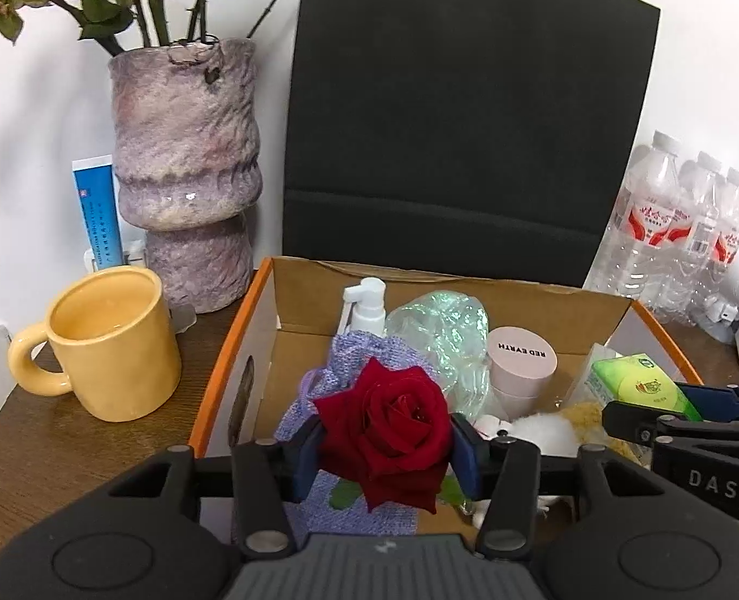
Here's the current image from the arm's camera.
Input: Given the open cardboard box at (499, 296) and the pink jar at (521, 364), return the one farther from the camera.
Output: the open cardboard box
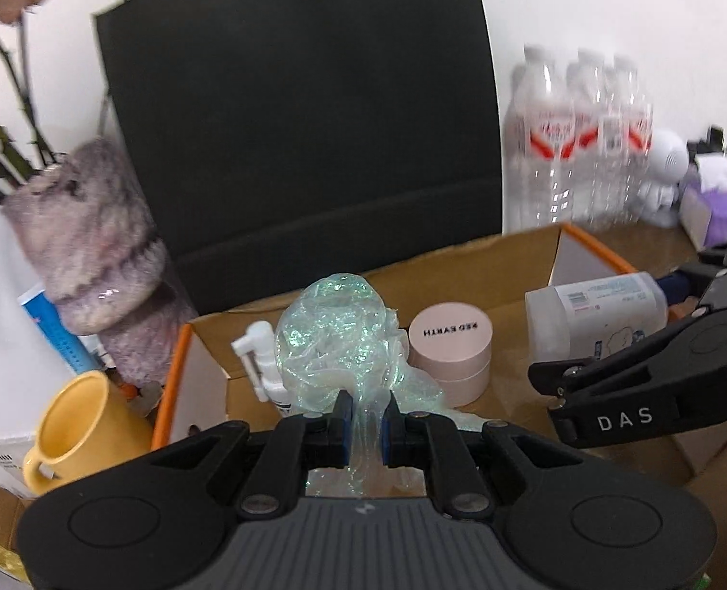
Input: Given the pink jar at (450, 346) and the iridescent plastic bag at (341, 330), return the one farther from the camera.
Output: the pink jar
